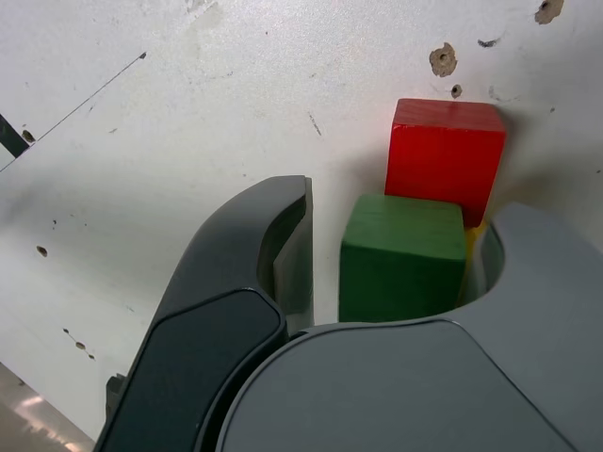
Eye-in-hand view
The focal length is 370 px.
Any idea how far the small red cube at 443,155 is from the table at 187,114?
5.3 in

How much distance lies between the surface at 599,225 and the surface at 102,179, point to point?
11.0 in

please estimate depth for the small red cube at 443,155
5.2 in

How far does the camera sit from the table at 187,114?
7.8 in

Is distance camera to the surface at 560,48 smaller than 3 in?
no

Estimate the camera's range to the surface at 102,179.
9.4 in

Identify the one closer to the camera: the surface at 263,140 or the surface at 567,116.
the surface at 567,116

